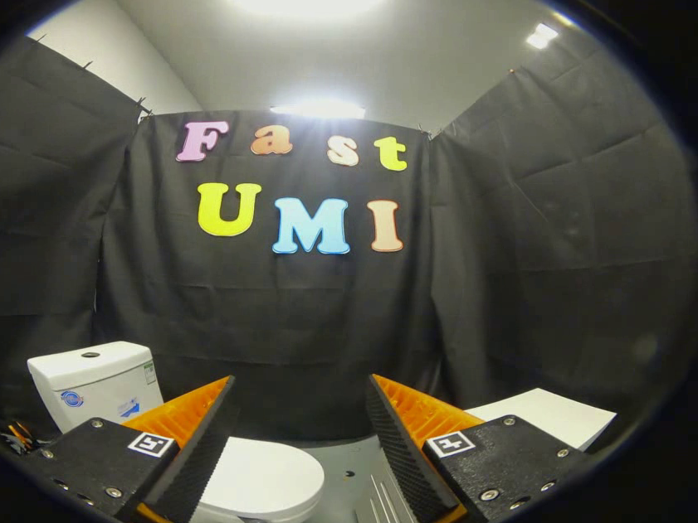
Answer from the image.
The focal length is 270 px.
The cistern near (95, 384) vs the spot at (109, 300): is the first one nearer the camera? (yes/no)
yes
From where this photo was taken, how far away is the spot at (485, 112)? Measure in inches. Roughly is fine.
38 in
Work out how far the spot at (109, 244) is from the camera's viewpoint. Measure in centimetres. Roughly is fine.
93 cm
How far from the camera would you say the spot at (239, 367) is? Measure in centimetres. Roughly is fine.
102 cm
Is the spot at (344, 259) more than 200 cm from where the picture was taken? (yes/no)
no
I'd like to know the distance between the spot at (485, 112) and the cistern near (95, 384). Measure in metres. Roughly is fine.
1.71 m
